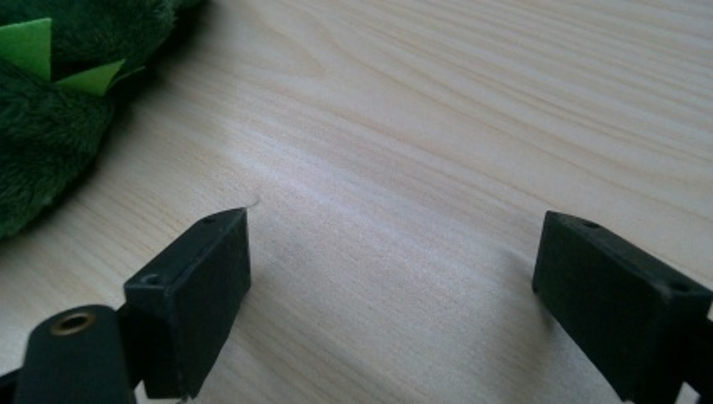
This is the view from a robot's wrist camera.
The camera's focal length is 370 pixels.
Pixel [298, 224] is at a depth of 4.4 inches.
The Euclidean distance from the toy at [51, 118] to pixel [653, 228] measures 7.1 inches.
The distance between the lens and pixel [559, 201] is 4.6 inches.
The toy at [51, 118] lies at roughly 4.1 inches from the camera.
